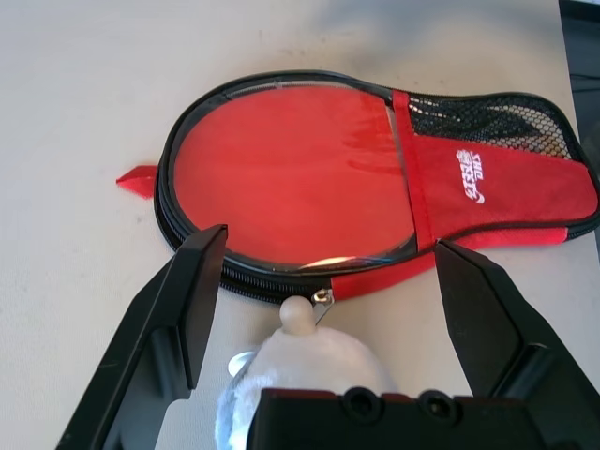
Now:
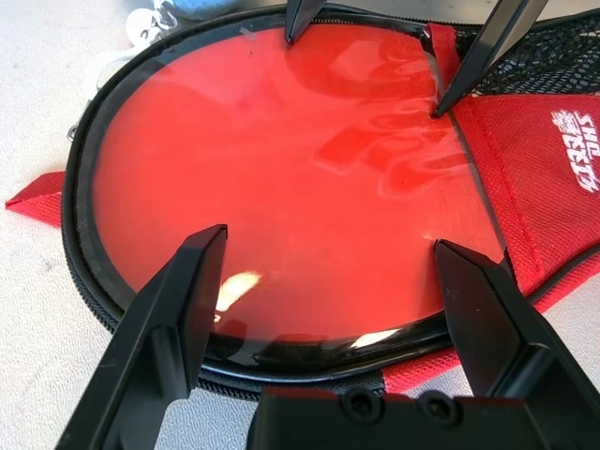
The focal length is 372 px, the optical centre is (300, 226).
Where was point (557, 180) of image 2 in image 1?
[453, 189]
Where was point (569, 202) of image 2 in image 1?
[458, 202]
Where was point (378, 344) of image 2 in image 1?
[332, 264]
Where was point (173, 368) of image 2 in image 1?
on the gripper
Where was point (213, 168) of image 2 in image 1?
[245, 168]
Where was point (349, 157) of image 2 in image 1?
[328, 168]
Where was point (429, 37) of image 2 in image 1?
[391, 99]
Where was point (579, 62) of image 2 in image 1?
[484, 122]
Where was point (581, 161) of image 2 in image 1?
[470, 180]
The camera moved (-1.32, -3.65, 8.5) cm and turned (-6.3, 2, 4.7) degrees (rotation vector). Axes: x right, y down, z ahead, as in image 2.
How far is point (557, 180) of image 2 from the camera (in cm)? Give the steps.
Same point in image 1: (453, 189)
Lens distortion: small
Without the rotation = (453, 189) rotated by (6.3, -2, -4.7) degrees = (436, 136)
Parallax in x = 436 - 557 = -121 px
Pixels from centre = 436 - 300 = 136 px
Depth = (focal length * move right - pixels from centre * move ahead) / parallax = (372 * (-1.32) - 136 * 8.5) / (-121) = (-491.04 - 1156) / (-121) = -1647.04 / (-121) = 13.6 cm
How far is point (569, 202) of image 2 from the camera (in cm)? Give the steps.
Same point in image 1: (458, 202)
Lens distortion: small
Without the rotation = (458, 202) rotated by (6.3, -2, -4.7) degrees = (441, 149)
Parallax in x = 441 - 569 = -128 px
Pixels from centre = 441 - 300 = 141 px
Depth = (focal length * move right - pixels from centre * move ahead) / parallax = (372 * (-1.32) - 141 * 8.5) / (-128) = (-491.04 - 1198.5) / (-128) = -1689.54 / (-128) = 13.2 cm
